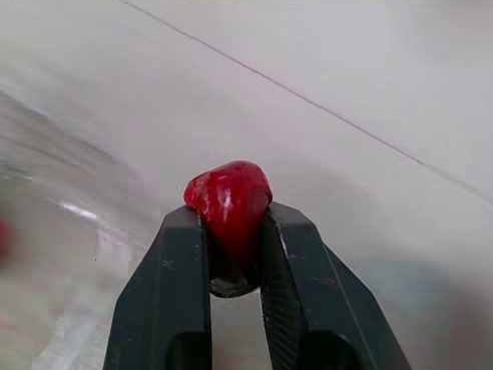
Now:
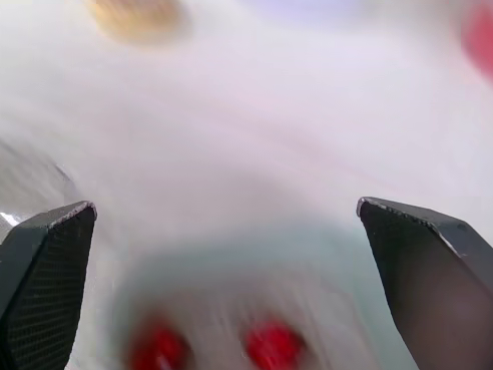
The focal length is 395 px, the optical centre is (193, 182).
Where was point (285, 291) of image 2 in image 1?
hidden
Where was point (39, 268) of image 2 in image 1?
on the gripper
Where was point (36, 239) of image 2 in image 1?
on the gripper
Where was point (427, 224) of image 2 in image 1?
on the gripper
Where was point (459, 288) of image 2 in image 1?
on the gripper
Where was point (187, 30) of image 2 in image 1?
out of view
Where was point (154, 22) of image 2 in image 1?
out of view
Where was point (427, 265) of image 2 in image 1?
on the gripper
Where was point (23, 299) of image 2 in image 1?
on the gripper
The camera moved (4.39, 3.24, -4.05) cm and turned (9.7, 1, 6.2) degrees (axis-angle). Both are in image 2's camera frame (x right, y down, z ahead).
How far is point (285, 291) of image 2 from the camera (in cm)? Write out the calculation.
Same point in image 1: hidden, so can't triangulate
Depth by eye ≈ 25.8 cm
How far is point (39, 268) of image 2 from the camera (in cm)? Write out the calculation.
Same point in image 1: it moves with the camera, so can't triangulate
Depth by eye ≈ 6.6 cm
